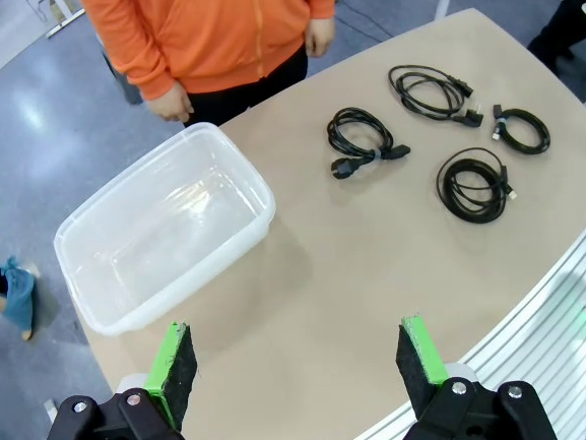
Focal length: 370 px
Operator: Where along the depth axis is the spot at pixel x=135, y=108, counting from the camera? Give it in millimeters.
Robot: 1921 millimeters
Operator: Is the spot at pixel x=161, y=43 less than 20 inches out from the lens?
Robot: no
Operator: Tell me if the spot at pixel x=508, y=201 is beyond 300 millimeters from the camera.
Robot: yes
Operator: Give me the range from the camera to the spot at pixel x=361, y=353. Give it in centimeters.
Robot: 53.4 centimeters
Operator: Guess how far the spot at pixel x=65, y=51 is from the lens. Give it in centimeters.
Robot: 223.9 centimeters
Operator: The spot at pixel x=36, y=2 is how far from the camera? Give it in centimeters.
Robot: 228.6 centimeters
